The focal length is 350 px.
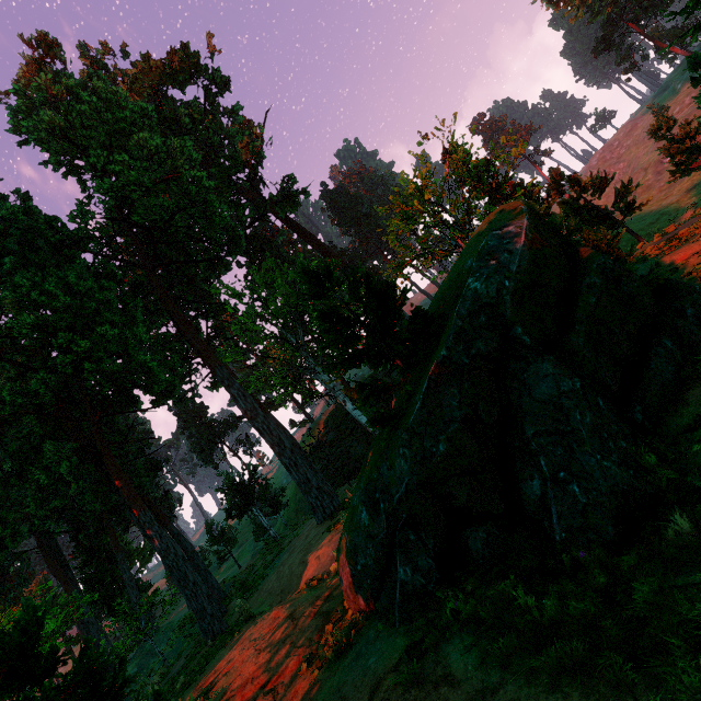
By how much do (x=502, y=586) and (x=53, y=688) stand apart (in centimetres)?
555

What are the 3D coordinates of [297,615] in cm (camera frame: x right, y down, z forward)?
(-138, 687, 911)

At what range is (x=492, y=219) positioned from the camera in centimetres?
801

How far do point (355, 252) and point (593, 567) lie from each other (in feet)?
194

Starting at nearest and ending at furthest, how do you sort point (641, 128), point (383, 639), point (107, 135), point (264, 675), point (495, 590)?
1. point (495, 590)
2. point (383, 639)
3. point (264, 675)
4. point (107, 135)
5. point (641, 128)

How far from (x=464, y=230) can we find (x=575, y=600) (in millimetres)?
15204

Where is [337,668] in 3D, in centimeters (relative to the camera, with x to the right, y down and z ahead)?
(-21, 533, 588)

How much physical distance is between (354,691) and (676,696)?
162 inches

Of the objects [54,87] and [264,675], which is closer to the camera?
[264,675]

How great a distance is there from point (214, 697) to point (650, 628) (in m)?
9.90

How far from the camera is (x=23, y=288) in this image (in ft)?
57.6

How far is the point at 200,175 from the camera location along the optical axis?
73.6 ft

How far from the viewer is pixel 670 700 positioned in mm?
2420

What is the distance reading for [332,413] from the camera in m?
38.8

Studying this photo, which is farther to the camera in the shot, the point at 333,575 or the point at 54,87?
the point at 54,87

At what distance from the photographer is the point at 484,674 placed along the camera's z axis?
11.6ft

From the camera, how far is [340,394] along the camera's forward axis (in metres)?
24.8

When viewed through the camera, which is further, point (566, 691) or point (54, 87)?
point (54, 87)

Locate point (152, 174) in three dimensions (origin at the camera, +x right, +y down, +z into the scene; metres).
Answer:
(-14.27, -12.69, 25.30)

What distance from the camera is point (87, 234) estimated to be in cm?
2530

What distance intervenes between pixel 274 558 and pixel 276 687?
12.9 meters

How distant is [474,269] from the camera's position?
6277 mm

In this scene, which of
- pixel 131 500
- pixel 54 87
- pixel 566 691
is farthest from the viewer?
pixel 54 87
